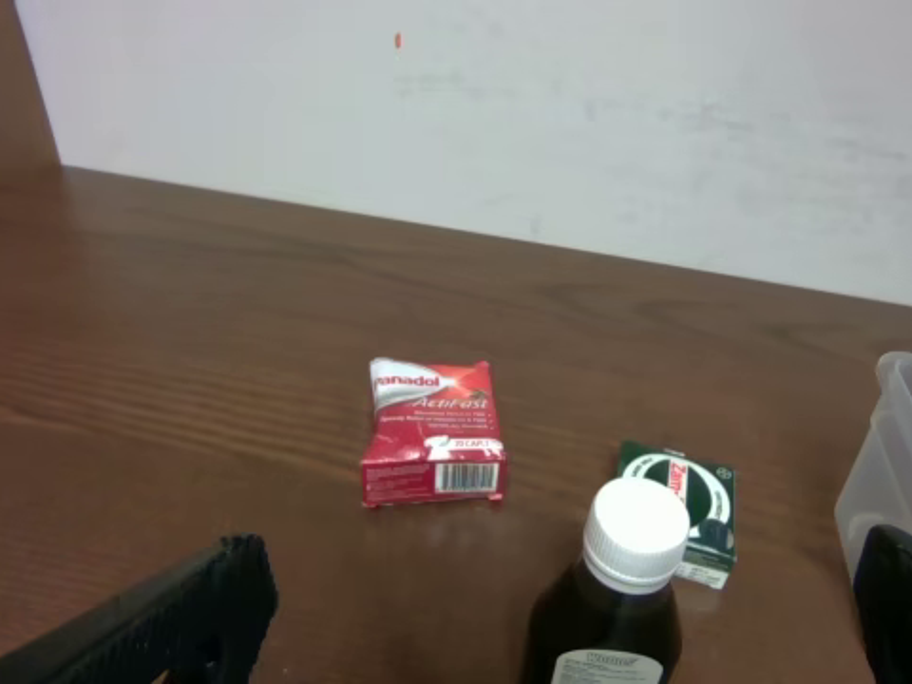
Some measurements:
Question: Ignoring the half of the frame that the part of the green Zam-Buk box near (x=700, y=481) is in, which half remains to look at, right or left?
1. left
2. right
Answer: 1.

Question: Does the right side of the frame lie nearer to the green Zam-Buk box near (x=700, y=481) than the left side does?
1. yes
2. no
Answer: 1.

